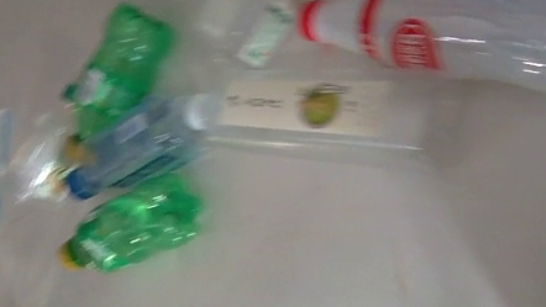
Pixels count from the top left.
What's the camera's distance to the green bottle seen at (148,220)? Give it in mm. 390 mm.
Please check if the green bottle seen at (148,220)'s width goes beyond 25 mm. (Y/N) Y.
